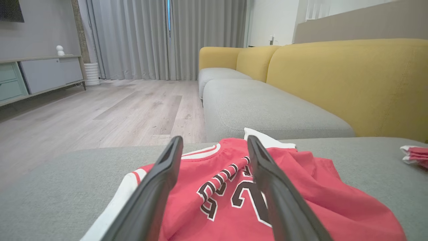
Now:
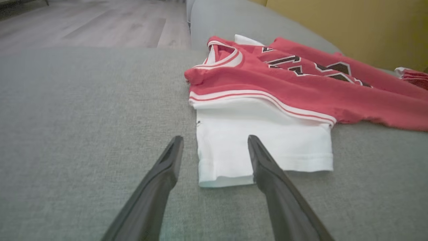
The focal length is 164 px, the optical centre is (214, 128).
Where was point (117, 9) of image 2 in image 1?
[141, 91]
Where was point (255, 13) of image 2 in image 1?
[259, 95]
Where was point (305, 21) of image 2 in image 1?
[304, 95]
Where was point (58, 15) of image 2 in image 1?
[93, 98]
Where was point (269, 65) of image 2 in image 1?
hidden
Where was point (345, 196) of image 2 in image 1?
out of view
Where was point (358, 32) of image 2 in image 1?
[356, 104]
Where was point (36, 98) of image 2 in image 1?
[82, 221]
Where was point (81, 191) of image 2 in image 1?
out of view
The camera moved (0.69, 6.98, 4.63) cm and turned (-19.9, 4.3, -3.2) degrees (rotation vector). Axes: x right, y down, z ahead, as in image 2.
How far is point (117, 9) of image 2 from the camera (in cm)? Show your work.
In image 1: (141, 91)
Lens distortion: too large to triangulate
Depth ≈ 195.3 cm
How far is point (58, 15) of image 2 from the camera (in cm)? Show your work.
In image 1: (93, 98)
Lens distortion: too large to triangulate
Depth ≈ 158.3 cm
